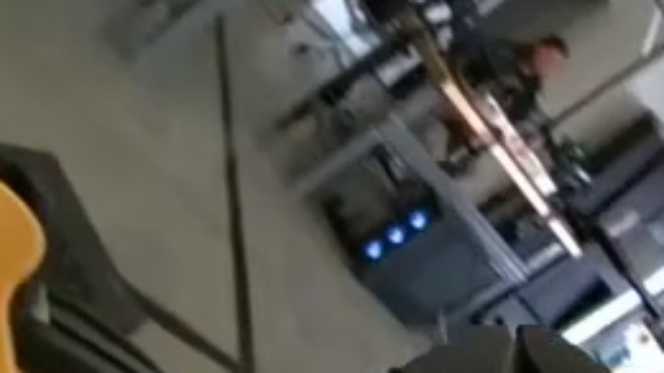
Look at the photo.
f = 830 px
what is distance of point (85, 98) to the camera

268.8 centimeters.

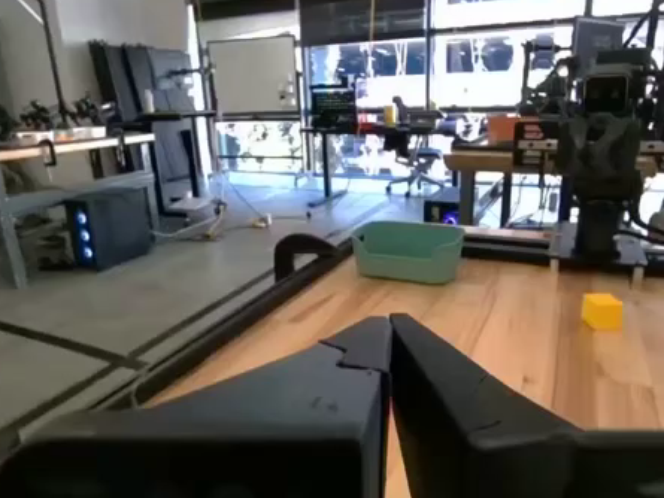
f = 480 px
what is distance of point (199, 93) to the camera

484.6 centimeters.

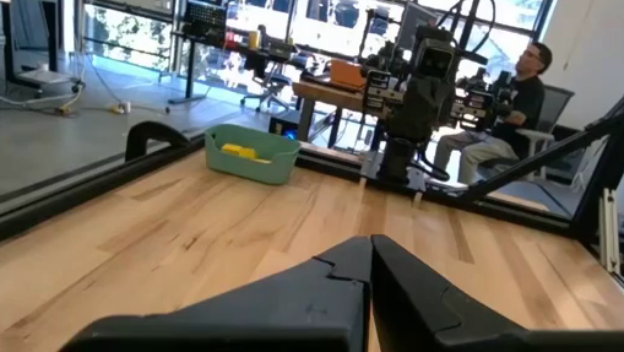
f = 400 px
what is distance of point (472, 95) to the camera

58.5 centimeters.

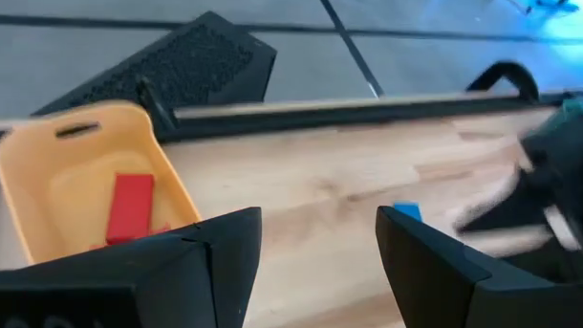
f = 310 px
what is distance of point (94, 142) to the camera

27.0 centimeters.

